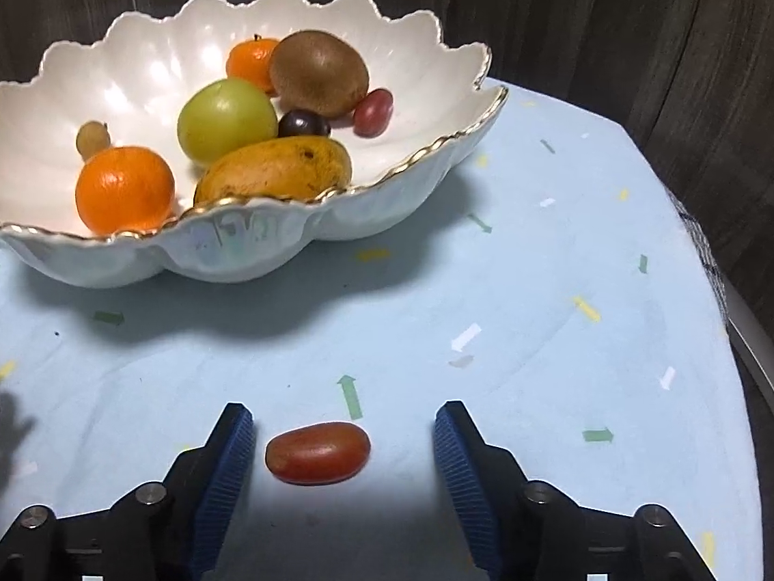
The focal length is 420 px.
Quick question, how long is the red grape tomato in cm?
3.1

